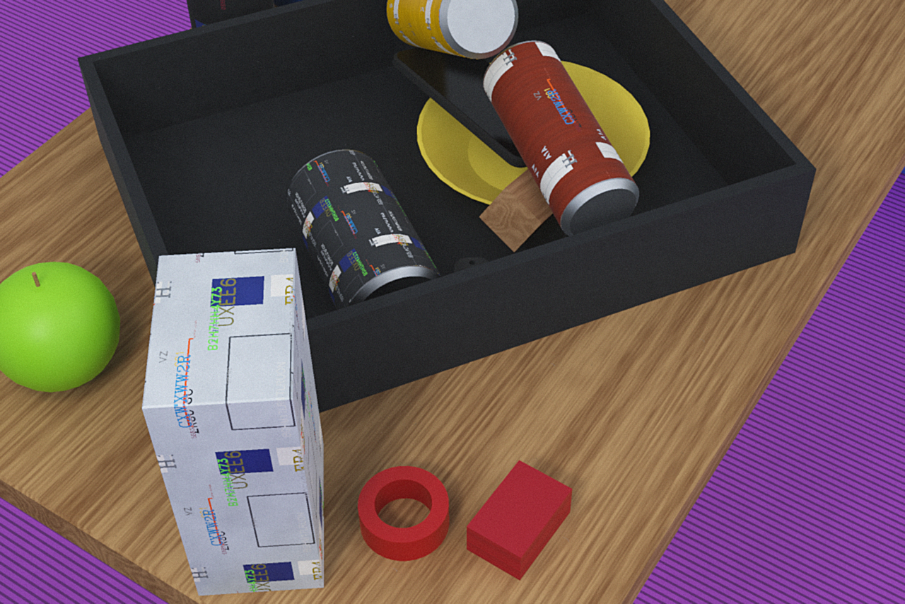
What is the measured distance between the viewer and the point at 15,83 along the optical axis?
249.2 centimetres

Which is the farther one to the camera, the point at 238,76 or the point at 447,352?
the point at 238,76

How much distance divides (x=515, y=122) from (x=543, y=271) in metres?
0.112

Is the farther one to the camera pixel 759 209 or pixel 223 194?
pixel 223 194

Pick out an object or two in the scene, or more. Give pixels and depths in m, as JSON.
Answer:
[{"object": "box", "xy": [237, 419], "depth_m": 0.611}]

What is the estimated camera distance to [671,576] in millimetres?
1775

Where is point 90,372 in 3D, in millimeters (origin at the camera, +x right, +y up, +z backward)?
(-215, -42, -795)

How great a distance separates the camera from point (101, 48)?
2560 mm

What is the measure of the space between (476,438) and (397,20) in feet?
1.036

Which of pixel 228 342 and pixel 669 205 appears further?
pixel 669 205

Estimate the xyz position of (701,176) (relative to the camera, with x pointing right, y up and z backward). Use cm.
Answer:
(17.4, 8.8, -93.8)

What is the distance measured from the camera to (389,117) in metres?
0.985

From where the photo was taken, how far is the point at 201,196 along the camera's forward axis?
93.0 centimetres

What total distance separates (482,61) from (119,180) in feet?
0.901

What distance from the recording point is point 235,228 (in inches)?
35.78

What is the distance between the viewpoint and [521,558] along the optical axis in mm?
711

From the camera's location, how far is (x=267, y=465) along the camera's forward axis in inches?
25.16

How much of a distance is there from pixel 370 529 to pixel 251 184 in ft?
1.016
